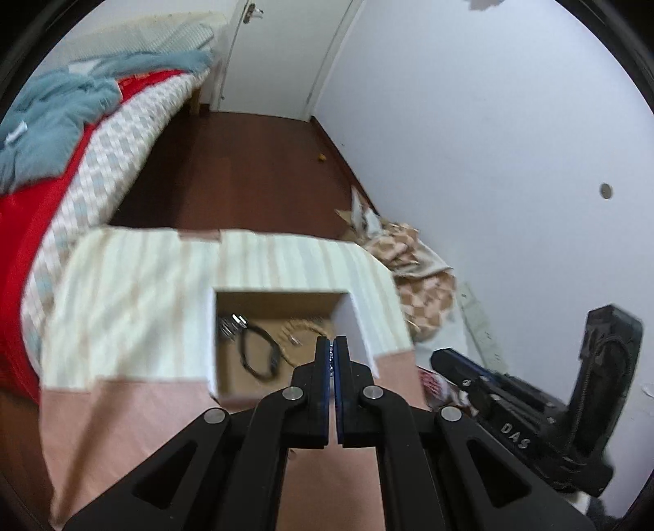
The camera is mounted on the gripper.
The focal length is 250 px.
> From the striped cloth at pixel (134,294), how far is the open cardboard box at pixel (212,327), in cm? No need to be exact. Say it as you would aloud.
Sixteen centimetres.
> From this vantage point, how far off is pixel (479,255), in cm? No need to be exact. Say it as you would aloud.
Seventy-eight centimetres.
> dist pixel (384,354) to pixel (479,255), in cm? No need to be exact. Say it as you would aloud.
Sixty-four centimetres.
